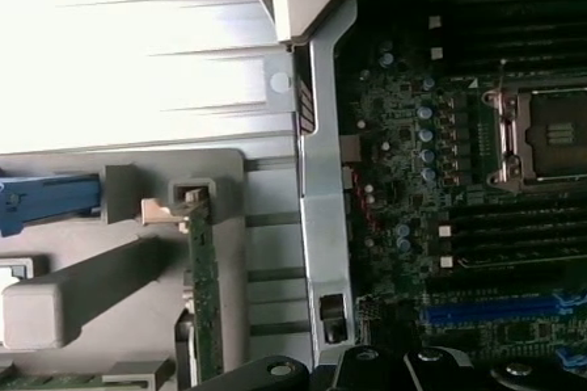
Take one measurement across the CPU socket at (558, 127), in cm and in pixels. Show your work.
Physical size ≈ 7.4 cm
Edge pixels: (555, 80), (562, 189)
Size in pixels = √((562 - 555)² + (189 - 80)²) = 109 px
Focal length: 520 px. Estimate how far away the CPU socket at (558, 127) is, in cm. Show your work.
Distance from the camera = focal length × physical size / size in pixels = 520 × 7.4 / 109 = 35.3 cm
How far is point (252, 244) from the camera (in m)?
0.371
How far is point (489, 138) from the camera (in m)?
0.349
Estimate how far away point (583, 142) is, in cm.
34.8
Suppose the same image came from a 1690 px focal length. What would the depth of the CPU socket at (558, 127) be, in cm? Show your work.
Distance from the camera = focal length × physical size / size in pixels = 1690 × 7.4 / 109 = 114.7 cm
